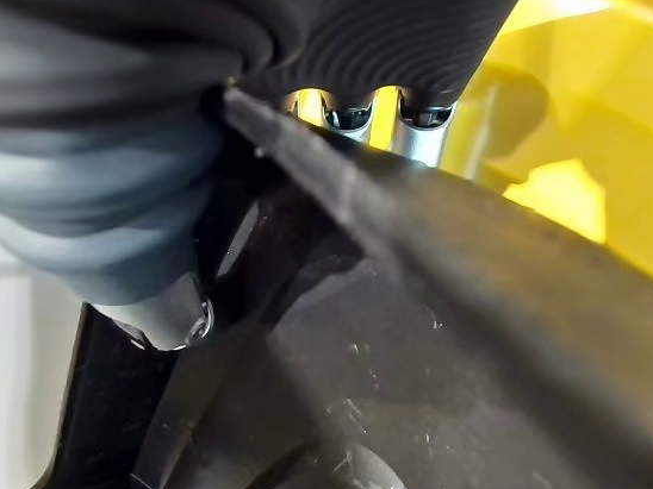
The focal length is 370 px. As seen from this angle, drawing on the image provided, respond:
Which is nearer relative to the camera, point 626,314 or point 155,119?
point 155,119

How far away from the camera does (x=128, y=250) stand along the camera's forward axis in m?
0.063

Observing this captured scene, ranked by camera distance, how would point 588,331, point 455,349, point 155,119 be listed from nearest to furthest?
point 155,119 → point 588,331 → point 455,349

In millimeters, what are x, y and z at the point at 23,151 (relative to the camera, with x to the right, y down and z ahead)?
(-36, -11, 45)

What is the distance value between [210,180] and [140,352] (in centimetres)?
10.7

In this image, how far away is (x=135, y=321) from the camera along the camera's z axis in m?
0.085

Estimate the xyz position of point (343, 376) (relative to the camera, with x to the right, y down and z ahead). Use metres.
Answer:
(0.006, 0.045, 0.125)

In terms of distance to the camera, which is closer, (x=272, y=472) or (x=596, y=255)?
(x=596, y=255)

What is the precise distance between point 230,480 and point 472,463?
0.328ft

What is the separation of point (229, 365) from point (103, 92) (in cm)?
12.4

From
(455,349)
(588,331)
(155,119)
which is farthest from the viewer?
(455,349)

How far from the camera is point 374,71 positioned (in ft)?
0.217

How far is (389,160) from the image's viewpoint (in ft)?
0.284

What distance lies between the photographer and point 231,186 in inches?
3.42

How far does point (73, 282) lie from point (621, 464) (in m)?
0.109

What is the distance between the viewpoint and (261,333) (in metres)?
0.137

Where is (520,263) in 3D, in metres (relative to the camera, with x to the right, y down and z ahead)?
(0.040, 0.004, 0.077)

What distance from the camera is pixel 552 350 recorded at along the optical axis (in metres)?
0.069

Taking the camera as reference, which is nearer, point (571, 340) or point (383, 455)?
point (571, 340)

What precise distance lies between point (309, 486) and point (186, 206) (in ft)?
0.385

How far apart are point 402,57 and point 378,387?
9.5 centimetres

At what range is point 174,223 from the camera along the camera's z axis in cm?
6.5

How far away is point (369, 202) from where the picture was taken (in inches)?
3.09
